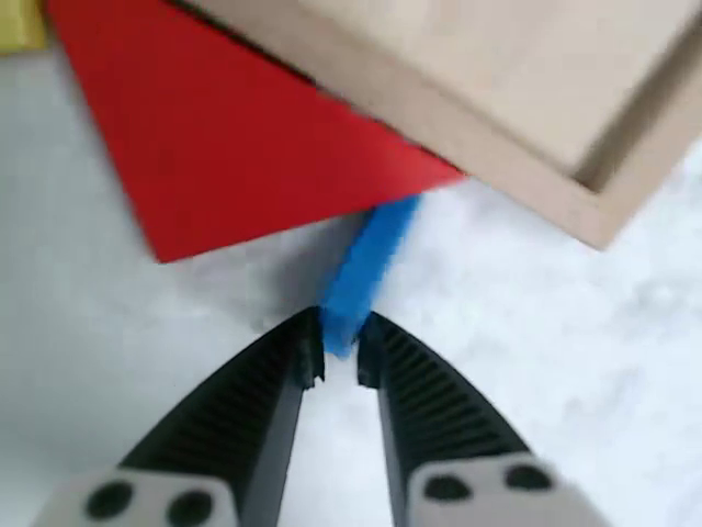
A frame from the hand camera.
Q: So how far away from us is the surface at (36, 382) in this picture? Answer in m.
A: around 0.130 m
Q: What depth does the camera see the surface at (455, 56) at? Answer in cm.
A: around 10.0 cm
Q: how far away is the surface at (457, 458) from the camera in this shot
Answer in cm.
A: around 8.4 cm
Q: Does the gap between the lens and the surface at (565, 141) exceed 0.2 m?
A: nope
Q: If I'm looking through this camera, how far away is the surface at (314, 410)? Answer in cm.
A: around 13.2 cm
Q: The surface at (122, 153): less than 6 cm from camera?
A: nope
